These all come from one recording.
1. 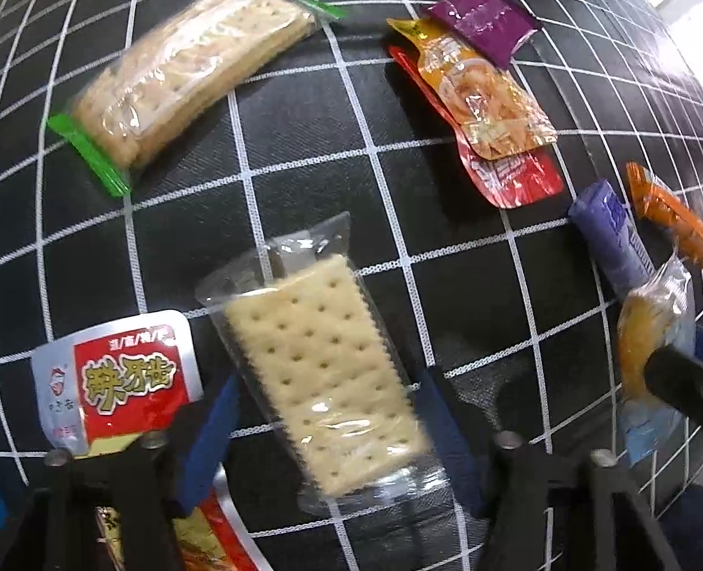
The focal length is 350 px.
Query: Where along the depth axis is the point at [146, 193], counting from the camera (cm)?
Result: 10.7 centimetres from the camera.
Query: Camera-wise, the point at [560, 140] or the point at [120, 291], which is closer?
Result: Closer: the point at [120, 291]
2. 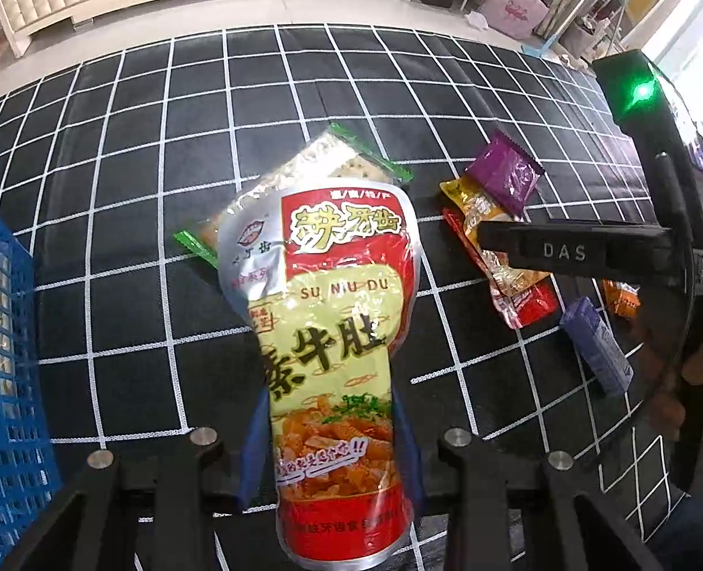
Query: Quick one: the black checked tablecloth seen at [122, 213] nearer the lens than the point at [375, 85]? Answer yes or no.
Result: Yes
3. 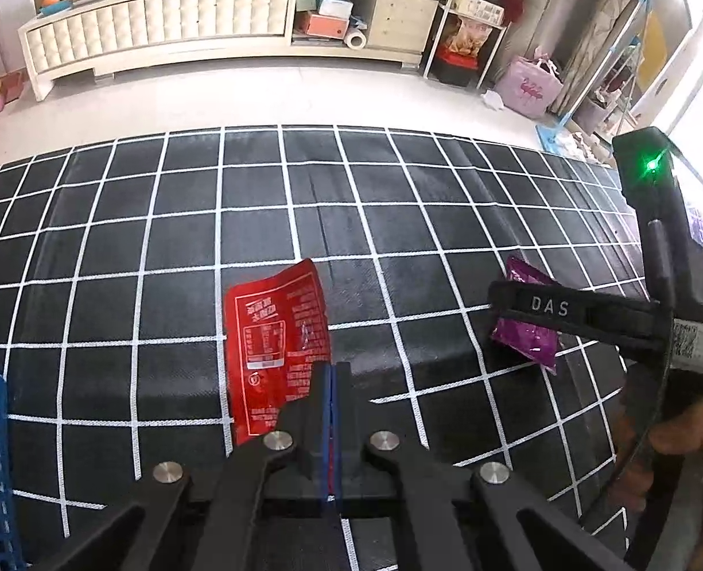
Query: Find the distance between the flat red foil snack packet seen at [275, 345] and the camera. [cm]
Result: Somewhere near 14.3 centimetres.
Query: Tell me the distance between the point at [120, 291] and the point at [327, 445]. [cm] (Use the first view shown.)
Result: Looks like 8.5 centimetres.
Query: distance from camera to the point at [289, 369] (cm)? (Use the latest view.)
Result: The point at [289, 369] sits about 13.8 centimetres away.
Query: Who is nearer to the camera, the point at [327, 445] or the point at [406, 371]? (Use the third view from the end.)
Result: Pretty sure it's the point at [327, 445].
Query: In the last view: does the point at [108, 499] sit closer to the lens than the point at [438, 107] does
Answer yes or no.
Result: Yes
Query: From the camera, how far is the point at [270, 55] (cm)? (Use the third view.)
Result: Roughly 117.6 centimetres.
